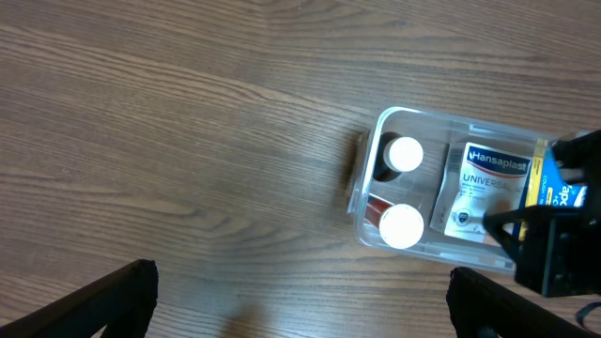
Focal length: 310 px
To tow the container at (439, 130) toward the nearer side edge of the picture, do you pull it right?
yes
If you covered the half of the photo that does show the white cap at (401, 221), which half would stay visible, right or left?
left
